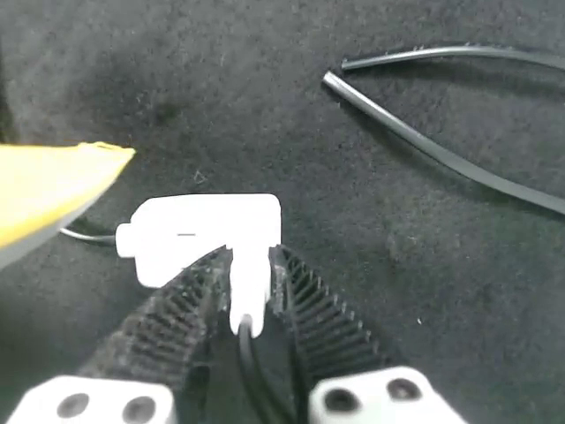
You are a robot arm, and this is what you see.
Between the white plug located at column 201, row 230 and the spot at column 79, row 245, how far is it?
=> roughly 5.1 cm
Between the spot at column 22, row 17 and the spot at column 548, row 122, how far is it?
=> roughly 18.6 cm
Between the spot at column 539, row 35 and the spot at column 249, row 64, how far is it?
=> roughly 10.0 cm
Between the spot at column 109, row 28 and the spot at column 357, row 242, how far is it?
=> roughly 11.4 cm
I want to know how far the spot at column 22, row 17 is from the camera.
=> roughly 13.6 cm
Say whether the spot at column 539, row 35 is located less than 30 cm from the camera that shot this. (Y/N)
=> Y
